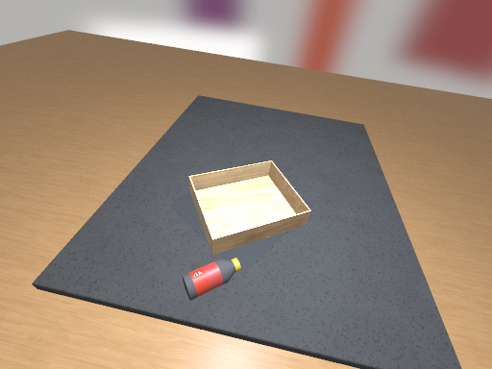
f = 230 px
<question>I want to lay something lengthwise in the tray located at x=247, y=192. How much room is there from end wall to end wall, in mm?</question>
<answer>272</answer>
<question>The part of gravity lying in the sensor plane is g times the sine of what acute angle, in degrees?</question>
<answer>48</answer>
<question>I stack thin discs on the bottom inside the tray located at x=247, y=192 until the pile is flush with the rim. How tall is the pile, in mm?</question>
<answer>62</answer>
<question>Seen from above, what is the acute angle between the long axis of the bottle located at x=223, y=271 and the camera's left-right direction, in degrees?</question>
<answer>29</answer>
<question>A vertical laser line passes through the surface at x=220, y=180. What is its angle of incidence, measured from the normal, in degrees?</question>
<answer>89</answer>
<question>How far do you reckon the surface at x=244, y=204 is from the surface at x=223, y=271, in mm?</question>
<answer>252</answer>
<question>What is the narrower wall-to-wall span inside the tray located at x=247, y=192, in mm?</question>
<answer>227</answer>
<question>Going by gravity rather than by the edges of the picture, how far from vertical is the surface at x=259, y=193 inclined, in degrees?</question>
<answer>90</answer>
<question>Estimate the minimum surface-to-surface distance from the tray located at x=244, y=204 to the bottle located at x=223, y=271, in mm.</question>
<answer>35</answer>
